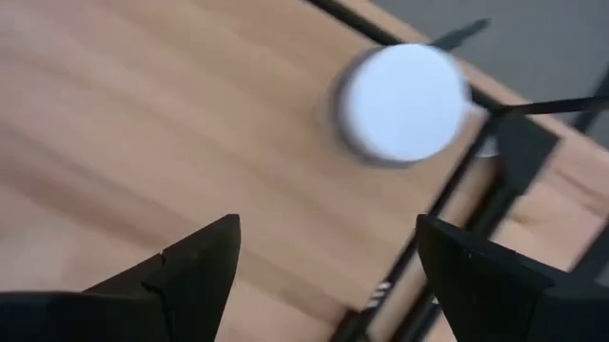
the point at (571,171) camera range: 29.5cm
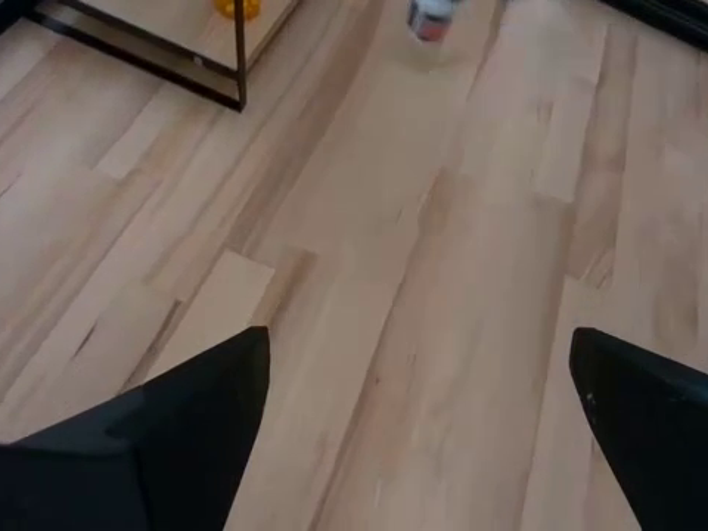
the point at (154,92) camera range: 42.1cm
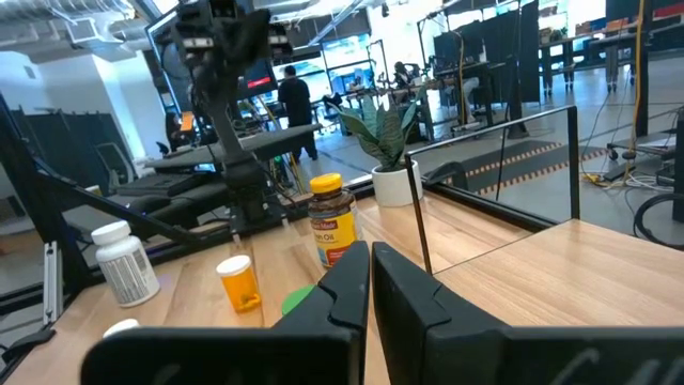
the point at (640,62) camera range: 211.5cm
